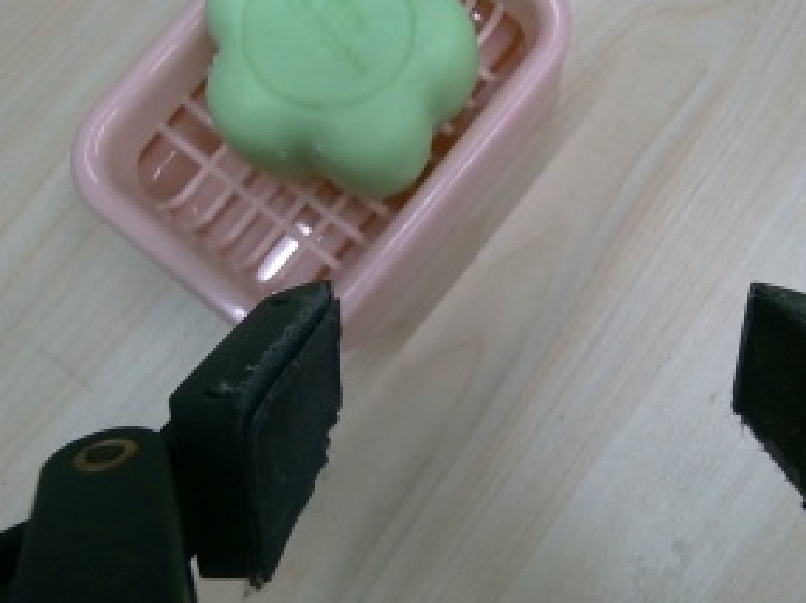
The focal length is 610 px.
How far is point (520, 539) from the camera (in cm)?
17.3
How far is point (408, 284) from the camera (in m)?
0.175
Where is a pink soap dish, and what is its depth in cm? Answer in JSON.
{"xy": [251, 234], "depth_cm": 16.6}
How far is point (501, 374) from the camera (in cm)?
17.9
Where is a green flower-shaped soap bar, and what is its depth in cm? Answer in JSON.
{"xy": [344, 74], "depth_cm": 13.4}
